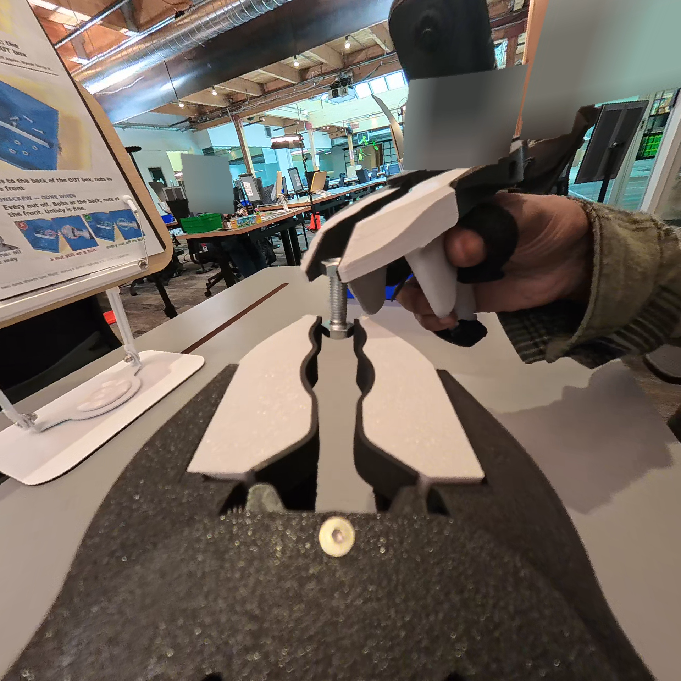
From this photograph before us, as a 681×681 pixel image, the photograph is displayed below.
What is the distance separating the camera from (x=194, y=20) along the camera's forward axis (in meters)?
3.350

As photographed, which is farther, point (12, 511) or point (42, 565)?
point (12, 511)

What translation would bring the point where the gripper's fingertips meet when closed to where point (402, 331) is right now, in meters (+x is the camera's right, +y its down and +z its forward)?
(0.096, -0.005, 0.293)

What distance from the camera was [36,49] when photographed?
307 mm

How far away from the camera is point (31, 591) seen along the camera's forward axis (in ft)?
0.650

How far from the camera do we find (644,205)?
295.9 cm

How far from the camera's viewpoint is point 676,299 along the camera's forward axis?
0.172 m

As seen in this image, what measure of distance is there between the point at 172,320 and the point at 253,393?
2.107 feet

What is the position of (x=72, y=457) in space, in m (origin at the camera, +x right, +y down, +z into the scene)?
(-0.283, 0.123, 0.301)

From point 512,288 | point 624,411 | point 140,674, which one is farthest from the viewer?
point 624,411

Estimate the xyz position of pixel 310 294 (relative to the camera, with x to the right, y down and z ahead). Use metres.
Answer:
(-0.068, -0.103, 0.638)

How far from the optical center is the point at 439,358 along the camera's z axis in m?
0.364

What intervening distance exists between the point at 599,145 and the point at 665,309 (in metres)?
1.789

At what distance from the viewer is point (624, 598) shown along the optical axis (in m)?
0.153

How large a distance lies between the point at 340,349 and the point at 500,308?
0.813 ft

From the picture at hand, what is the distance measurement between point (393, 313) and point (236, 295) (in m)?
0.414

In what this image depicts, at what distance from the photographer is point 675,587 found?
0.154 metres

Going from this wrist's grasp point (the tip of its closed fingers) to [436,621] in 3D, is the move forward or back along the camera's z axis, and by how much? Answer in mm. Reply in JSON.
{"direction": "back", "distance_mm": 103}

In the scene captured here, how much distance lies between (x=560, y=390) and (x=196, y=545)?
34.2 centimetres

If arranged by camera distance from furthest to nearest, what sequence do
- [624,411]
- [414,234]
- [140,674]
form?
[624,411], [414,234], [140,674]

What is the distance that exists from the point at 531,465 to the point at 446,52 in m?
0.200

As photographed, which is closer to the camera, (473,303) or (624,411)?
(473,303)

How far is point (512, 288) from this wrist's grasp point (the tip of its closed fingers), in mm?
124

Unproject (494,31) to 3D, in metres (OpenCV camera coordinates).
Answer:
(2.644, -5.291, 4.890)

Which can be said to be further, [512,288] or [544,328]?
[544,328]

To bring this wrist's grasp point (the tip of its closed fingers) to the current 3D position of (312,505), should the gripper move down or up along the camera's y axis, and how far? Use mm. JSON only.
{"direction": "down", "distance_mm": 138}

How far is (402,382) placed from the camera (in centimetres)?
8.9
